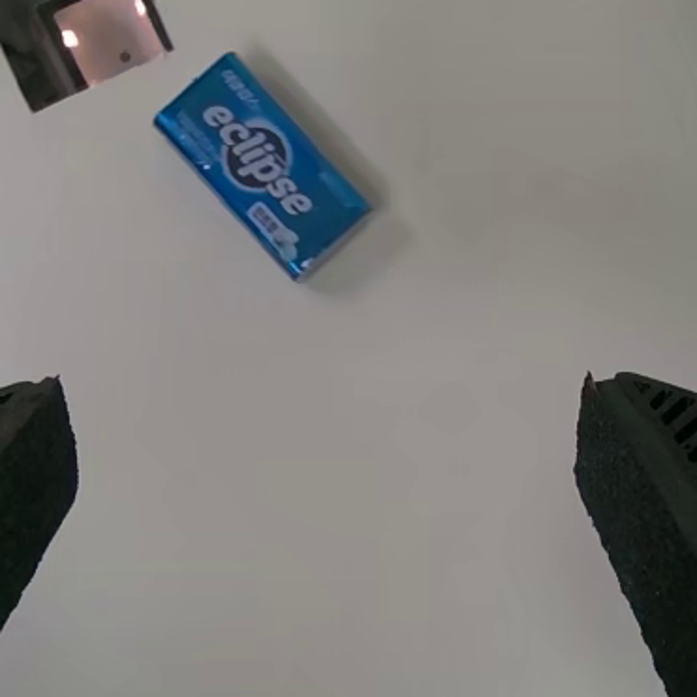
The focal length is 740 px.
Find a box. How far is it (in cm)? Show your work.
Pixel: (262, 168)
Opposite edges: (190, 85), (336, 247)
Span in the image = sqrt((336 - 190)**2 + (247 - 85)**2) = 218 px
Real span ~ 7.5 cm
Depth = focal length * real span / span in the image = 740 * 7.5 / 218 = 25.5 cm
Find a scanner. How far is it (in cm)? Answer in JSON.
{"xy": [106, 30], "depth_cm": 26.6}
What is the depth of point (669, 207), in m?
0.277
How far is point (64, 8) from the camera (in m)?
0.265
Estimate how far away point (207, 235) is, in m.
0.272
